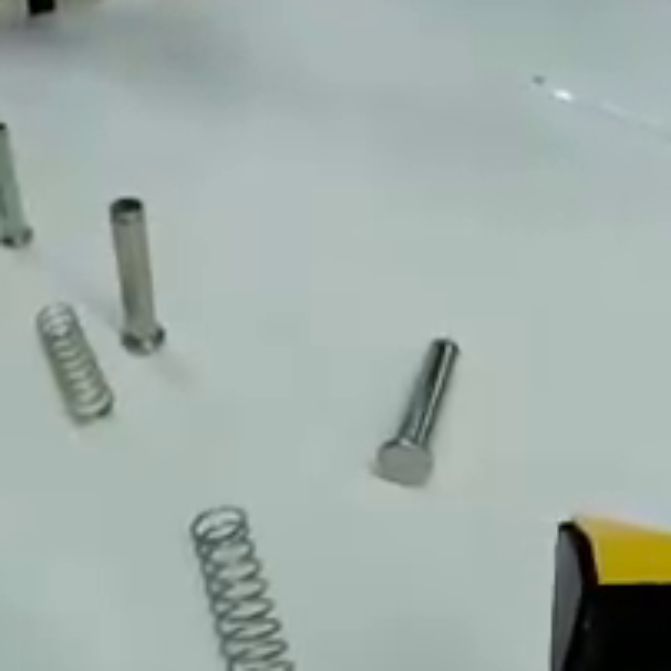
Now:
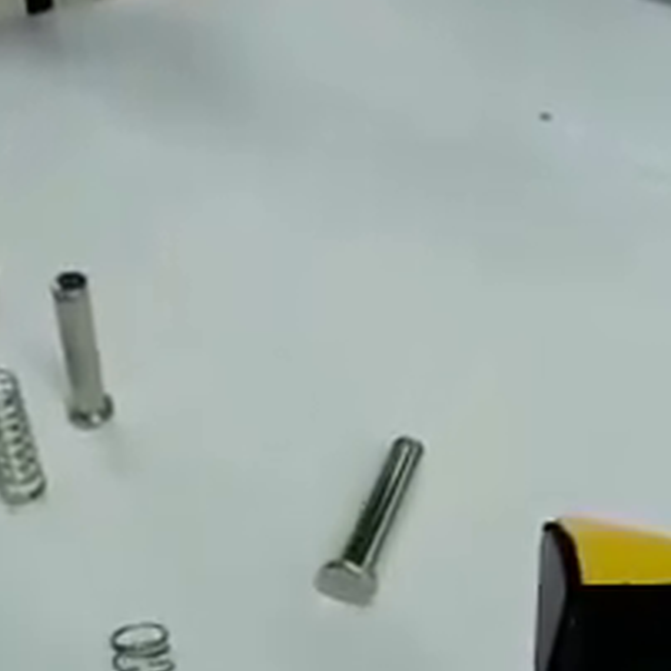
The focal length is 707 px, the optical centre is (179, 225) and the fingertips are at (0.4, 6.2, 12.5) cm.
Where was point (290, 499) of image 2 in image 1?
[337, 402]
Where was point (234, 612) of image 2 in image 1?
[301, 499]
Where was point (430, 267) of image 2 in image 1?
[444, 208]
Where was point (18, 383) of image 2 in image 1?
[76, 315]
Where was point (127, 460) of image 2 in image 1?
[182, 380]
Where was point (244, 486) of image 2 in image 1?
[296, 391]
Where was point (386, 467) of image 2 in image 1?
[425, 364]
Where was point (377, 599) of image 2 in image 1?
[432, 478]
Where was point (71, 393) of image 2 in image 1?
[125, 321]
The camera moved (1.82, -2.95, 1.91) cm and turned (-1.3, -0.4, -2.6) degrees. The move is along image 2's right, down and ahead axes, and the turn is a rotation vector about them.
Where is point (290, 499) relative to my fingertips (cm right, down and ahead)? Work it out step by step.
In image 1: (337, 402)
Lens distortion: too large to triangulate
Estimated depth ≈ 20.5 cm
Right of the camera ≈ 3.4 cm
Down from the camera ≈ 8.5 cm
Offset = (right, down, depth) − fingertips = (3.4, 8.5, 20.5) − (0.4, 6.2, 12.5) = (3.0, 2.3, 8.0) cm
If I closed now, would that point be between the fingertips? no
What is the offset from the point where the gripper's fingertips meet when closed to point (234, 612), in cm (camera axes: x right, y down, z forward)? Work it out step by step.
In image 1: (301, 499)
Lens distortion: too large to triangulate
Estimated depth ≈ 17.3 cm
Right of the camera ≈ 1.5 cm
Down from the camera ≈ 10.6 cm
Offset = (right, down, depth) − fingertips = (1.5, 10.6, 17.3) − (0.4, 6.2, 12.5) = (1.1, 4.4, 4.8) cm
If I closed now, would that point be between the fingertips? no
